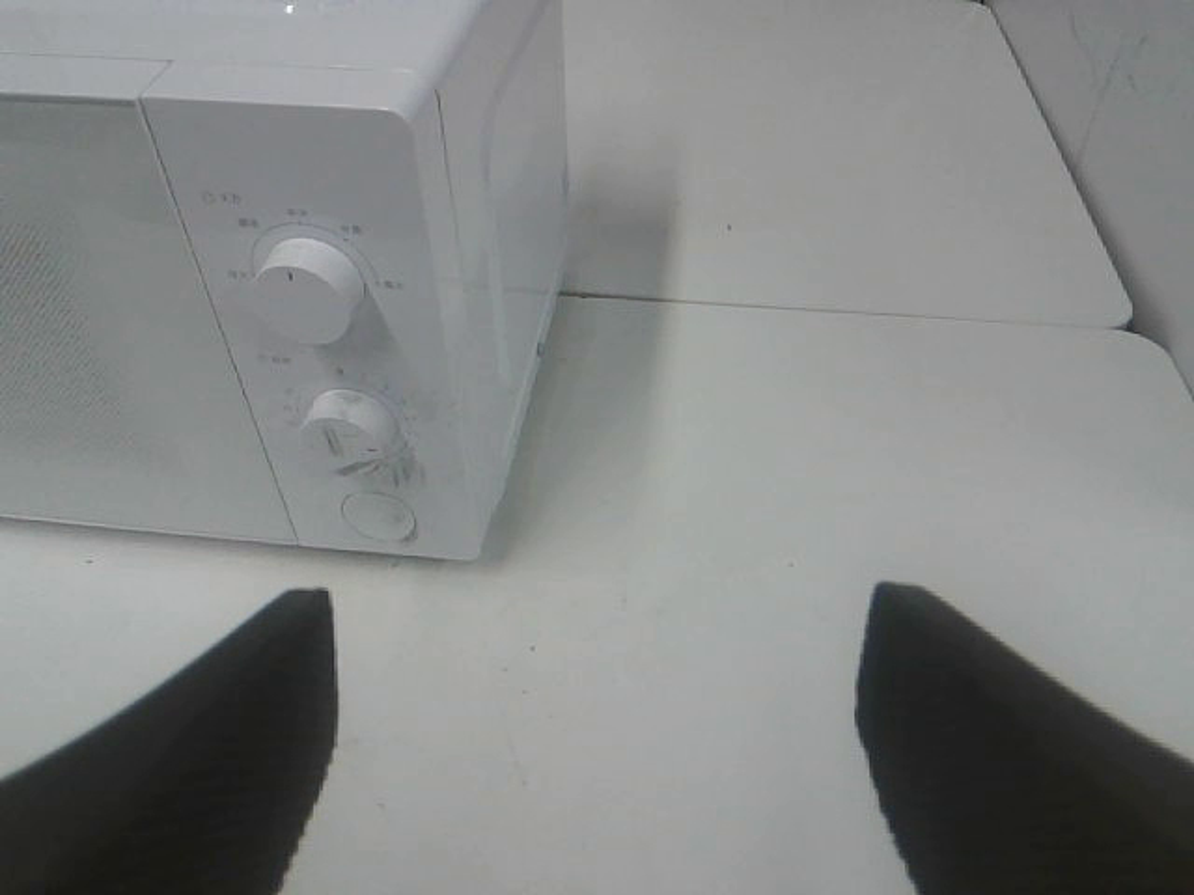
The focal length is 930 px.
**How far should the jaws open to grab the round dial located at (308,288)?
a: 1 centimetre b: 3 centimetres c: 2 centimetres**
b

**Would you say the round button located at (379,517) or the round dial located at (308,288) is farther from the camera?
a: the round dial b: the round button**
b

